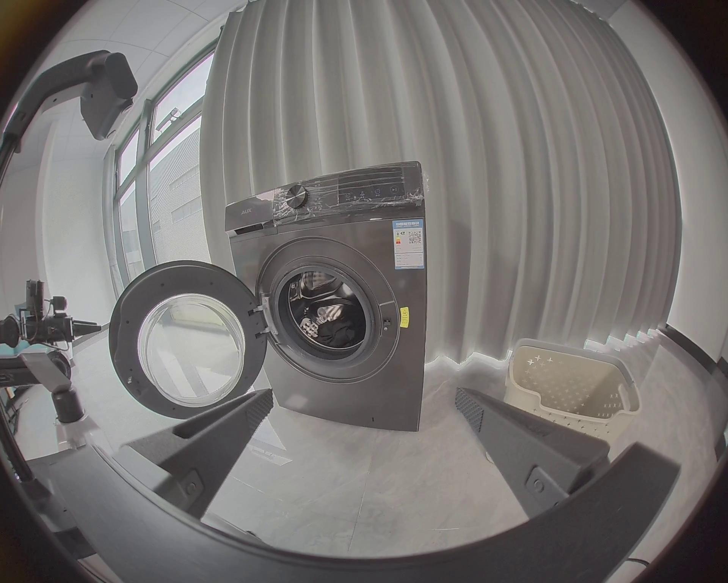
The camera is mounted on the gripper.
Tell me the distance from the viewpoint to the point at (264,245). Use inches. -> About 20.2 inches
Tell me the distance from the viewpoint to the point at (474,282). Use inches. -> About 32.1 inches
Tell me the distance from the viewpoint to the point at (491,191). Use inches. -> About 28.5 inches
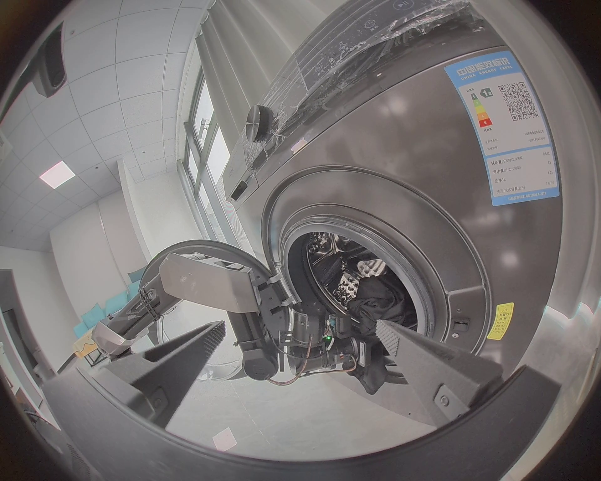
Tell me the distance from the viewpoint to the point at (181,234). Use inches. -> About 121.4 inches
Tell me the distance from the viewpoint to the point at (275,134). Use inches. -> About 7.7 inches
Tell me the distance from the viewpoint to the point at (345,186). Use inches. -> About 6.8 inches
